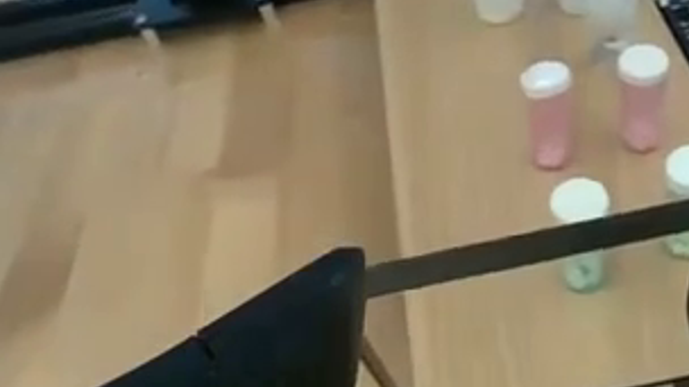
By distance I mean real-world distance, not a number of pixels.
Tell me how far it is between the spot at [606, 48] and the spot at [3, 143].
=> 487 millimetres
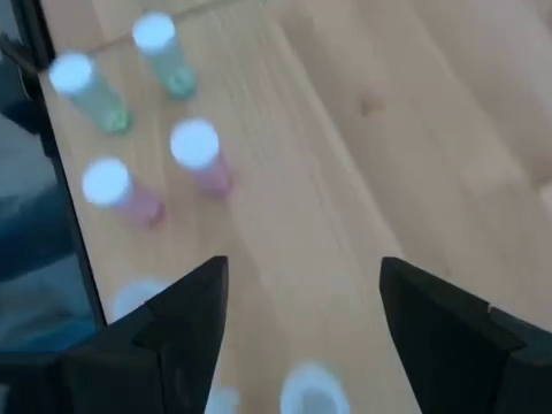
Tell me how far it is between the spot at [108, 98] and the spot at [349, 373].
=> 237 millimetres
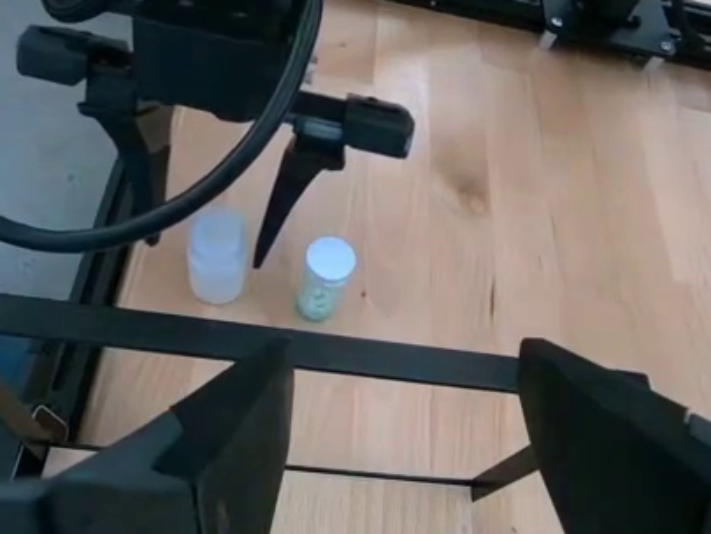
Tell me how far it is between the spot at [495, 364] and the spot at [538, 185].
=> 317 millimetres
